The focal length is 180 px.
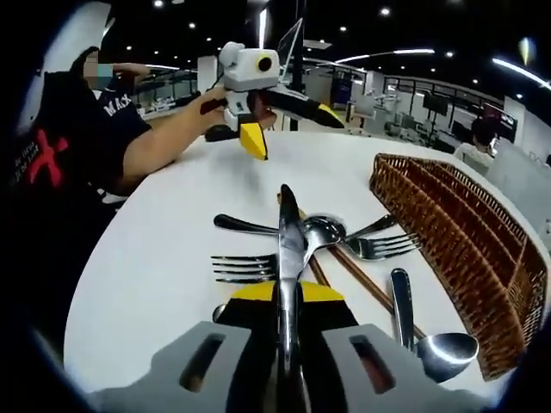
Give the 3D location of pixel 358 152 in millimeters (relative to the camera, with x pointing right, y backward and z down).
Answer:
(181, -415, -118)

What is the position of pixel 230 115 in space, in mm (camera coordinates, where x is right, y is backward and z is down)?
(-67, -198, -103)

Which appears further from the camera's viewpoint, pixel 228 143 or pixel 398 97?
pixel 398 97

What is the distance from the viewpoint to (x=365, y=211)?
21.5cm

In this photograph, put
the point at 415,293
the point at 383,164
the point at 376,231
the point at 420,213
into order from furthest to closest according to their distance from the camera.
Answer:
the point at 383,164 > the point at 376,231 > the point at 420,213 > the point at 415,293

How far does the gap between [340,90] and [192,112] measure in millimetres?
5649

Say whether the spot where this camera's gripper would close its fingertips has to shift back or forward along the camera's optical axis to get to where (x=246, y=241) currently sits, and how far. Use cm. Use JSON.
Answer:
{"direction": "forward", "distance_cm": 3.6}

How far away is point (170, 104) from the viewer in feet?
5.193

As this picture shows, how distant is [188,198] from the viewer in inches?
8.40

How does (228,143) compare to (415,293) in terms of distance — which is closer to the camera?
(415,293)

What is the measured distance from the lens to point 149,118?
1459 millimetres

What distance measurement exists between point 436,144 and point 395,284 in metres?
4.453

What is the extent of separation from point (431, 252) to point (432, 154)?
62.3 centimetres

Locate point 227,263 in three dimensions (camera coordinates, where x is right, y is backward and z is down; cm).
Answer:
(-4.8, -14.1, 5.3)

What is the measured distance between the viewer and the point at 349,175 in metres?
0.301

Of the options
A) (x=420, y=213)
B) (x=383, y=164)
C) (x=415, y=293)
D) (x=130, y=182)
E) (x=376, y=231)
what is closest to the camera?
(x=415, y=293)

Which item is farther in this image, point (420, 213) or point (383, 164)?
point (383, 164)

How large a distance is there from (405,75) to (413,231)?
6.133 metres

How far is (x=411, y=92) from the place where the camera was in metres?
3.663

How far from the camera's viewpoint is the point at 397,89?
13.124ft

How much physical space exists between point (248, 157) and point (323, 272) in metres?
0.259

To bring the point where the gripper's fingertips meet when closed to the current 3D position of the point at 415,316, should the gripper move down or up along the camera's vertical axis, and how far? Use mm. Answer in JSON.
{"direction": "down", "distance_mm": 40}

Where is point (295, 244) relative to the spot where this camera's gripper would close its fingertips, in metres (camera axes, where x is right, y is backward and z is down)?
(-0.003, -0.016, -0.020)

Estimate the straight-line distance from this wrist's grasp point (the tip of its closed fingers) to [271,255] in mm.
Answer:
34

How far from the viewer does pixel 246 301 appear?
0.078 meters

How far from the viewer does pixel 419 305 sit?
104 millimetres

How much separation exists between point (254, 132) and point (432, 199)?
0.262 meters
